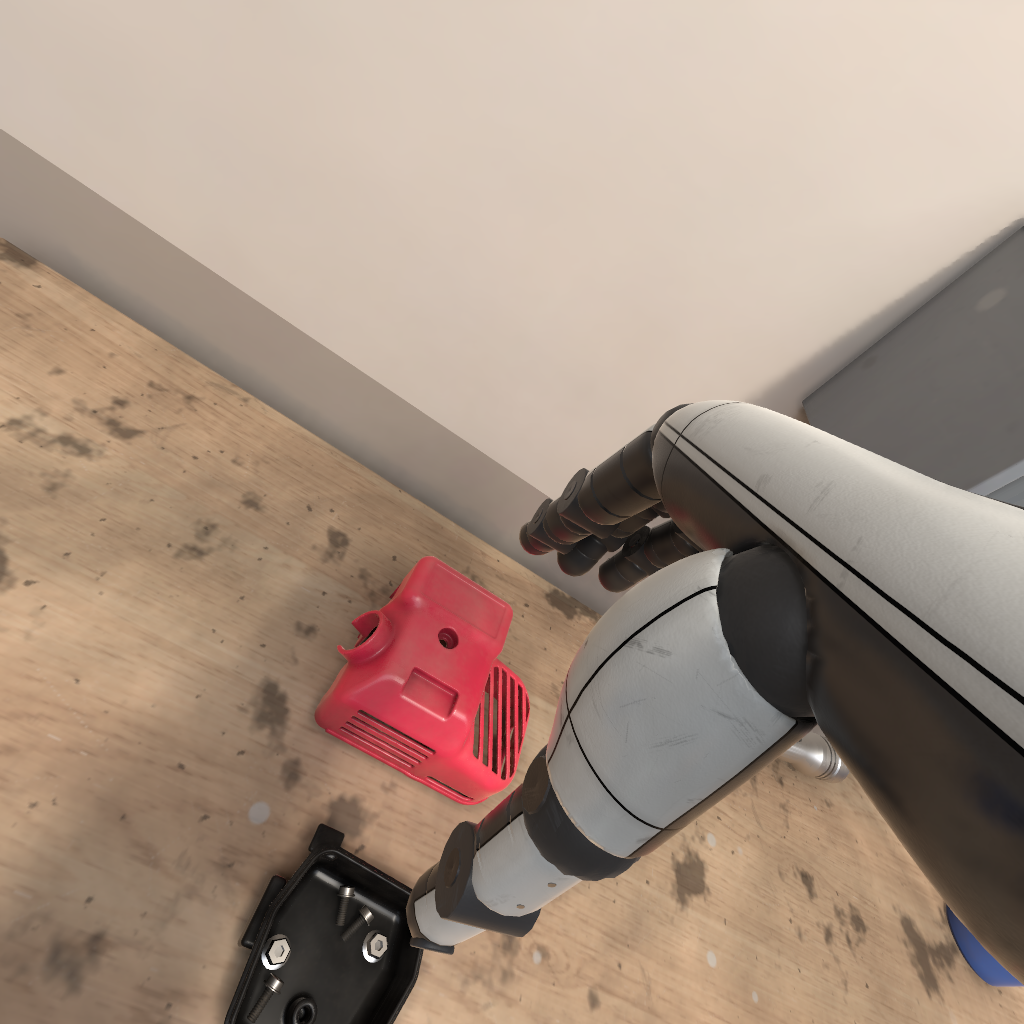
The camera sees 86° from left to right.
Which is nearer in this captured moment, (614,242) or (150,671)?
(150,671)

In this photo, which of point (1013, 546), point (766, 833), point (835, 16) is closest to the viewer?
point (1013, 546)

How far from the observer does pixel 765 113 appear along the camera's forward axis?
0.977 feet

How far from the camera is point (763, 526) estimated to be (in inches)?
4.10

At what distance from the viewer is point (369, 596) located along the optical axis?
0.423 metres

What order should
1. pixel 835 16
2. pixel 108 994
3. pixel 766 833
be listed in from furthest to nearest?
1. pixel 766 833
2. pixel 835 16
3. pixel 108 994

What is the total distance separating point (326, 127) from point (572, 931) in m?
0.551

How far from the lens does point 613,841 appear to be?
11.4 centimetres

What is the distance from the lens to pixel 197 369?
1.503 feet

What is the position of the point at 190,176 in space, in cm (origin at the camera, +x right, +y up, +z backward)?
(-23.1, 24.1, -39.0)

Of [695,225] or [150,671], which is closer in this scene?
[150,671]

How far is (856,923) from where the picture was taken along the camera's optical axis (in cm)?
50.4

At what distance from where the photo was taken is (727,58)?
0.287m

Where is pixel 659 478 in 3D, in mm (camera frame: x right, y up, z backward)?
(41, 9, -151)

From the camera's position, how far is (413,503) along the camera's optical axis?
504 mm

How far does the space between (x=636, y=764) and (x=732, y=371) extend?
1.153 ft

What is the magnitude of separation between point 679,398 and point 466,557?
230 millimetres

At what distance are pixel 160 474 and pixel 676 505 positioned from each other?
1.262 ft

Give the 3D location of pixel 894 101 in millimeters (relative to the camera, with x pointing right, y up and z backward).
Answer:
(200, 214, -283)

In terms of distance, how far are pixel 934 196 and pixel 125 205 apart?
54.6 cm

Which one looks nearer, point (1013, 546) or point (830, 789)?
point (1013, 546)

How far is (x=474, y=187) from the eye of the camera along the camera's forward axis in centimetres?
35.3

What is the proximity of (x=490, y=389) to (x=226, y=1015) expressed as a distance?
0.397 meters
